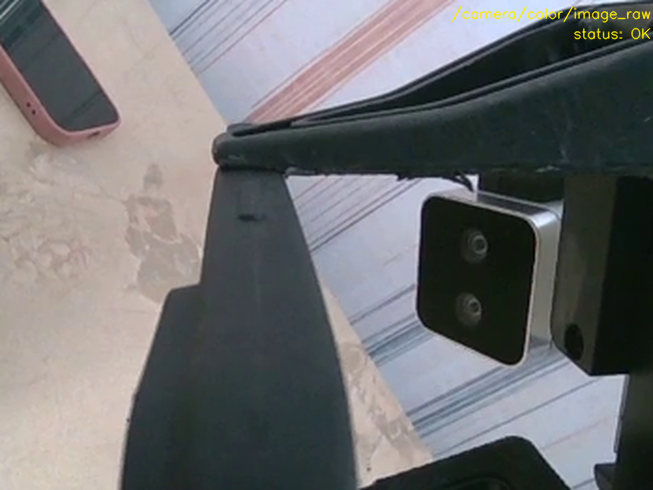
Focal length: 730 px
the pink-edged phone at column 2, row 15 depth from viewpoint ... 37.0 cm
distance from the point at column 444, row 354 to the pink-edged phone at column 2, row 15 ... 43.6 cm
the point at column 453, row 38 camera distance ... 60.8 cm
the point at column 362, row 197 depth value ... 64.2 cm
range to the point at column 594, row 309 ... 15.0 cm
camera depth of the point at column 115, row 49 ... 49.3 cm
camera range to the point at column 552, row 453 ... 62.2 cm
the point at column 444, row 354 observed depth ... 63.9 cm
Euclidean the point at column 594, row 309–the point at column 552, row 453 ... 51.7 cm
